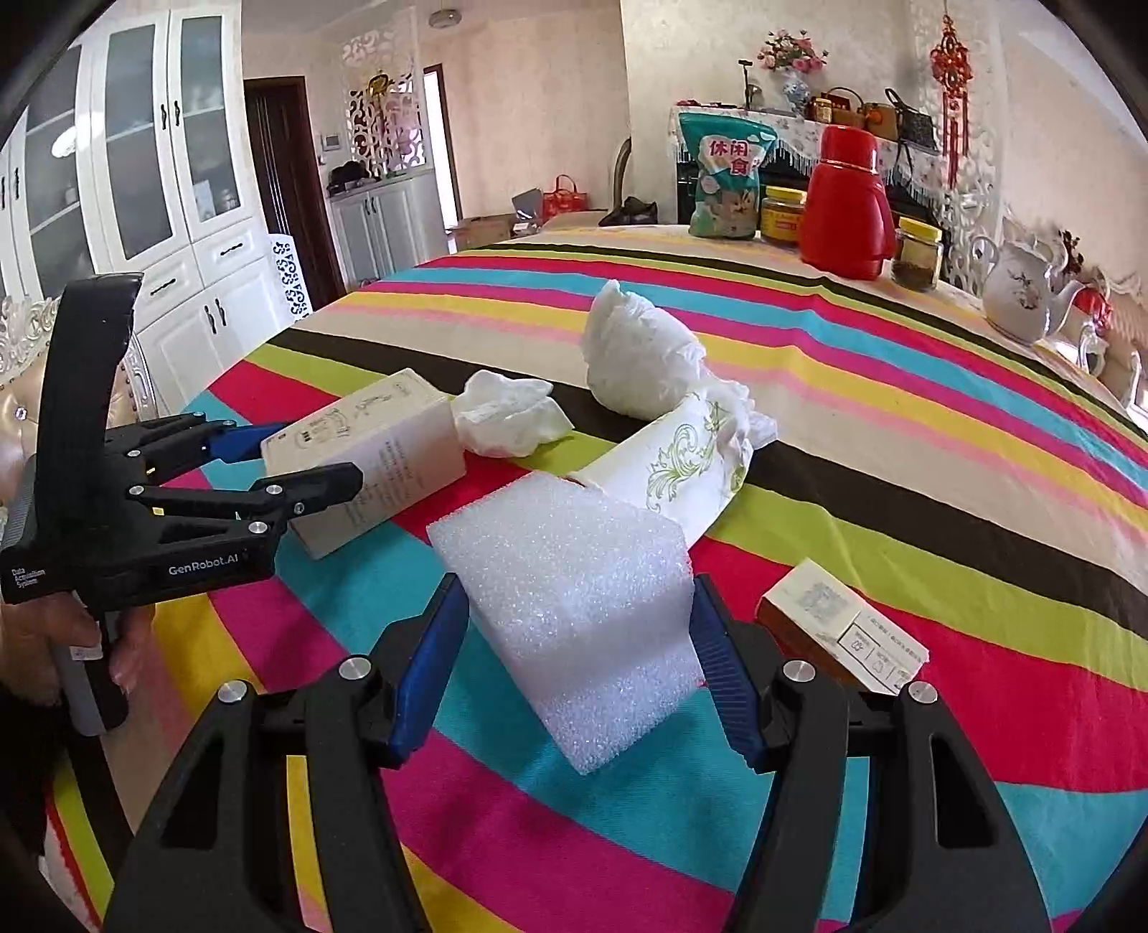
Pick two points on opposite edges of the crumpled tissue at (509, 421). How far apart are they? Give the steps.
Real span ≈ 5.4 cm
Edge pixels: (483, 370), (527, 455)
Span in the image = √((527 − 483)² + (455 − 370)²) = 96 px
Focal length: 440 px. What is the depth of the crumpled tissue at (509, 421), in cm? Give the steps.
Distance from the camera = focal length × real span ÷ span in the image = 440 × 5.4 ÷ 96 = 24.8 cm
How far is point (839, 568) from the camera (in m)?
0.17
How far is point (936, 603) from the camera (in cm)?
14.7
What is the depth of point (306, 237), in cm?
252.0
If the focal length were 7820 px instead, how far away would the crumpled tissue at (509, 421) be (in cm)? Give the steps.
Distance from the camera = focal length × real span ÷ span in the image = 7820 × 5.4 ÷ 96 = 439.9 cm
